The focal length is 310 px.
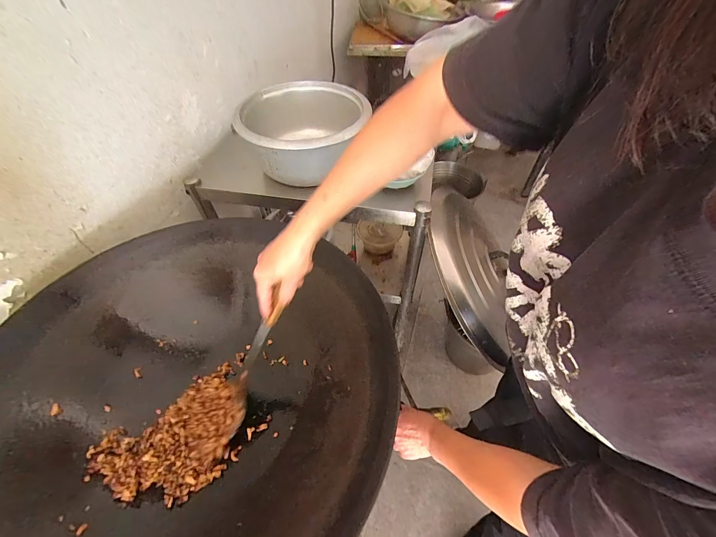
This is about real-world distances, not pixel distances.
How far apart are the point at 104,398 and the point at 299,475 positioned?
352mm

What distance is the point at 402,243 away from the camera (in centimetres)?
107.6

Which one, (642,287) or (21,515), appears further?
(21,515)

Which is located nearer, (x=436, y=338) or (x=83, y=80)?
(x=83, y=80)

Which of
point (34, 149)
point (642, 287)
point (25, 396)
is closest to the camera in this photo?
point (642, 287)

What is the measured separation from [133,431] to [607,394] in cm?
62.6

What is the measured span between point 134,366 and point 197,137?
582 millimetres

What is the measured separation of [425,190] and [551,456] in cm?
60.8

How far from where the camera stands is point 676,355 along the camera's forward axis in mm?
144

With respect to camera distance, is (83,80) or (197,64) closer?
(83,80)

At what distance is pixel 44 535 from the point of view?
0.375 m

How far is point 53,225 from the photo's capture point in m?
0.562

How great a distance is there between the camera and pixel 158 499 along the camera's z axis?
1.440ft

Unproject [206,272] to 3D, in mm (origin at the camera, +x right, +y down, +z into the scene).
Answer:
(-301, 7, 617)

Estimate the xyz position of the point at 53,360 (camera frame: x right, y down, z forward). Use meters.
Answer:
(-0.484, 0.147, 0.495)

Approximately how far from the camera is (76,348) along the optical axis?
51.8 cm

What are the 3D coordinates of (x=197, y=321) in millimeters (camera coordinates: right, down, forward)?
(-314, 104, 610)

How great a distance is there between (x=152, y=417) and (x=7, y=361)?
216 mm

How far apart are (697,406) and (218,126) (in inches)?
39.45

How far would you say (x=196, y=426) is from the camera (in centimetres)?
49.5

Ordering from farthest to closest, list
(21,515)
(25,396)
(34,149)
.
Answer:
(34,149) → (25,396) → (21,515)

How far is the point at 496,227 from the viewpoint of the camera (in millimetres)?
1751

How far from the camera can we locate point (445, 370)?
48.76 inches
